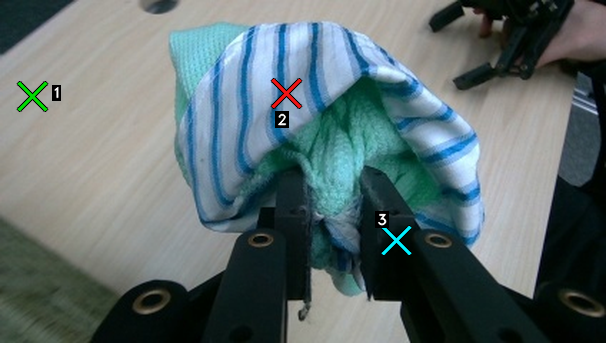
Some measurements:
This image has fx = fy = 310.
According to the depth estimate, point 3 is 7.7 cm from the camera.
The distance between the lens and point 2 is 8.8 cm.
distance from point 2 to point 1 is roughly 37.9 cm
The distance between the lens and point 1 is 33.0 cm.
